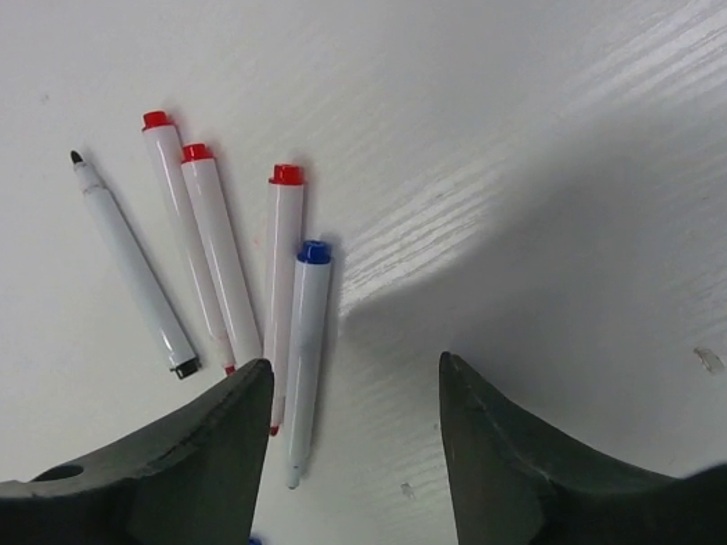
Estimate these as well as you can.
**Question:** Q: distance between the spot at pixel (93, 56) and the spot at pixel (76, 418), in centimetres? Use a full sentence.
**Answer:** Between the spot at pixel (93, 56) and the spot at pixel (76, 418), the distance is 14.5cm.

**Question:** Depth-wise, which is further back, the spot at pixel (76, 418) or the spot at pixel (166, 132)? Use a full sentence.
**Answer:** Out of the spot at pixel (76, 418) and the spot at pixel (166, 132), the one further from the camera is the spot at pixel (76, 418).

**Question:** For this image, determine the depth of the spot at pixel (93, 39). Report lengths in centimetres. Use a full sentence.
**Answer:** Relative to the camera, the spot at pixel (93, 39) sits at a depth of 18.3cm.

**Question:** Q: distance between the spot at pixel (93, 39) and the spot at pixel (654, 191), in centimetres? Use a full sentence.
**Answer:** The distance from the spot at pixel (93, 39) to the spot at pixel (654, 191) is 17.5cm.

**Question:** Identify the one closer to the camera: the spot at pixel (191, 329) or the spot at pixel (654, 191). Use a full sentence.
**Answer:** Between the spot at pixel (654, 191) and the spot at pixel (191, 329), the nearer to the camera turns out to be the spot at pixel (654, 191).

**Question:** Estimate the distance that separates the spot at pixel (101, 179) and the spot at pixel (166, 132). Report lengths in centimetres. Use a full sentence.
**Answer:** The spot at pixel (101, 179) and the spot at pixel (166, 132) sit about 3.8cm from each other.

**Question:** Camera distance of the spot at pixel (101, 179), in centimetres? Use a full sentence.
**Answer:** The camera is separated from the spot at pixel (101, 179) by 19.4cm.

